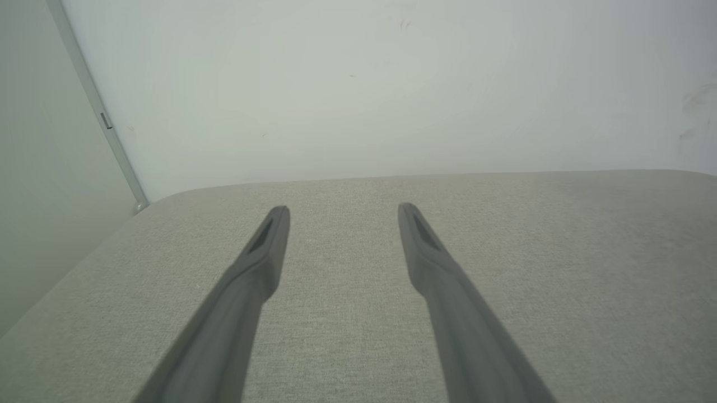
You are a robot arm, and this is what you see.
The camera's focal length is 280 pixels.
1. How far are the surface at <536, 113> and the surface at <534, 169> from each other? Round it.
Approx. 6 in
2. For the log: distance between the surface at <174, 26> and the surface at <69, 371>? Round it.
Approx. 23 in
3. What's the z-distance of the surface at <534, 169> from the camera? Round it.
Approx. 27 in
